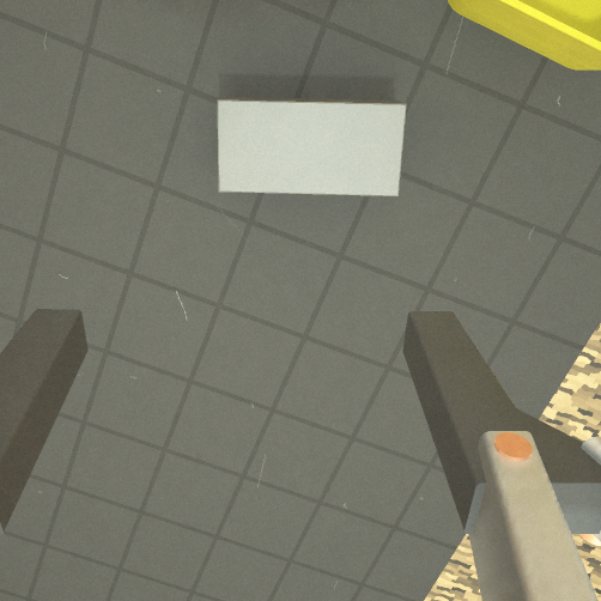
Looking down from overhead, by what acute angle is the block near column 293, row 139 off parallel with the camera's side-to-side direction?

2°

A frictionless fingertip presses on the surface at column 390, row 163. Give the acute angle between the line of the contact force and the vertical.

0°

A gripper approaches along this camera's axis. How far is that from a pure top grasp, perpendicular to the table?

22°

